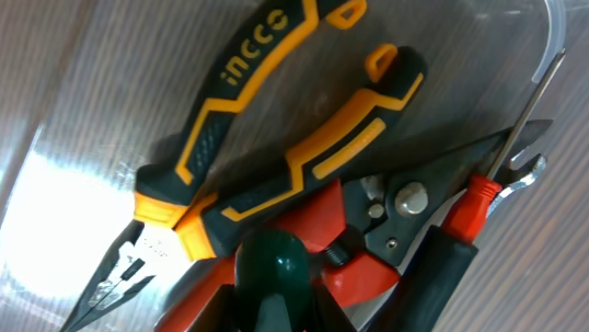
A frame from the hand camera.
(1) Which is nearest the camera out of the spot at pixel column 168, row 288 and the spot at pixel column 195, row 180?
Solution: The spot at pixel column 195, row 180
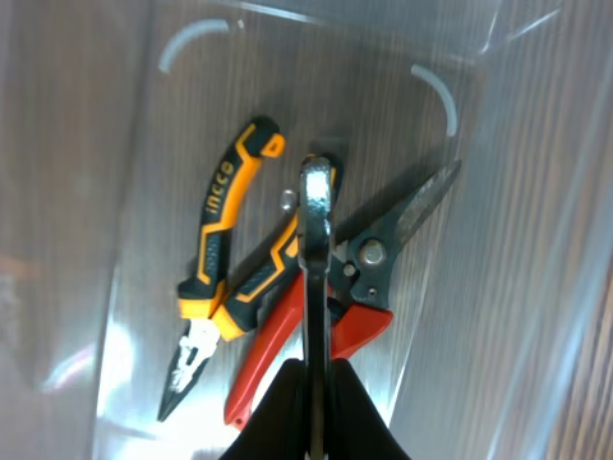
(2) Which is nearest the camera out of the spot at pixel column 566, row 124 and the spot at pixel column 452, row 426?
Solution: The spot at pixel column 566, row 124
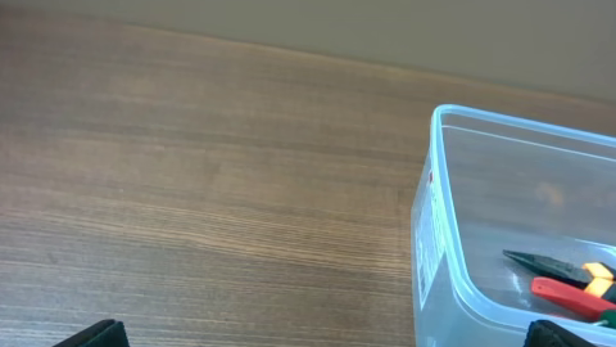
(3) Which is nearest the camera out of the spot at pixel column 250, row 197 and the spot at pixel column 135, row 249?
Solution: The spot at pixel column 135, row 249
